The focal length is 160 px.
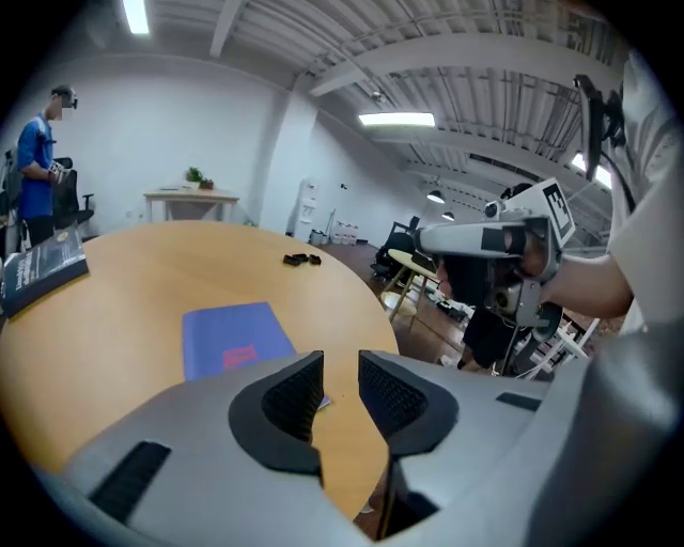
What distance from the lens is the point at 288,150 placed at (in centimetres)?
212.5

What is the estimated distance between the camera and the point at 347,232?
4.10 meters

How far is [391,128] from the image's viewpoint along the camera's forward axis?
271.1 cm

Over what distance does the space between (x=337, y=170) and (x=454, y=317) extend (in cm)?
361.0

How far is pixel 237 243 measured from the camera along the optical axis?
50.4cm

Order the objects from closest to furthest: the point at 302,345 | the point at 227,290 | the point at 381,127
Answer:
the point at 302,345 → the point at 227,290 → the point at 381,127

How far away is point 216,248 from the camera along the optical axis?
0.42 meters

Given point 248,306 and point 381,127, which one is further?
point 381,127

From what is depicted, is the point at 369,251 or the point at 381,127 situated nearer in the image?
the point at 381,127

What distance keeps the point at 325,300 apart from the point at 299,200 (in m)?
3.00

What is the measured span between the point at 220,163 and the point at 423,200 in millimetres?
6866

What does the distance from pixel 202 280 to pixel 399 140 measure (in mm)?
4017

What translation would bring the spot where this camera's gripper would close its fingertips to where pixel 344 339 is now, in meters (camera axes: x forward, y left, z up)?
(0.167, 0.005, -0.066)

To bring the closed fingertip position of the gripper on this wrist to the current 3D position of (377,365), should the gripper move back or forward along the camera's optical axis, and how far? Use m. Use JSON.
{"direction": "back", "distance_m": 0.026}

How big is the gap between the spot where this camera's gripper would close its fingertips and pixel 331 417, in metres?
0.13

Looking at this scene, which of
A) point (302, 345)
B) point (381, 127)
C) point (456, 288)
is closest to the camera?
point (456, 288)

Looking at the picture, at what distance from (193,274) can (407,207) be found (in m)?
6.52

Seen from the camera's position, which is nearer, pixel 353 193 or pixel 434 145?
pixel 434 145

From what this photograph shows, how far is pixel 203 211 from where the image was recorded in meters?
1.92

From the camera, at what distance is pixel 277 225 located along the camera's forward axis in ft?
9.01

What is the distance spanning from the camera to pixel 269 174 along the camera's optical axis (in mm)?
2163

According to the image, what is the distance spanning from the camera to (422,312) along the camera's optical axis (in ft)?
6.56

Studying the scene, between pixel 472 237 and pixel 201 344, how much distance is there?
13.26 inches

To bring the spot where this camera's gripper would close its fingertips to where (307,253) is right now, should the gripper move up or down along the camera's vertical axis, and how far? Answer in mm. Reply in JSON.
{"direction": "up", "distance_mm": 127}

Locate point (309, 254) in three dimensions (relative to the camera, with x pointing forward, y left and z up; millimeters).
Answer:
(567, 121, 64)

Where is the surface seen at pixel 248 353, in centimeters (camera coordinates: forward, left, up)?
(19.0, 13.0, -11.1)

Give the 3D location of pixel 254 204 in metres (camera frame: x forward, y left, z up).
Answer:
(2.440, 1.510, 1.170)
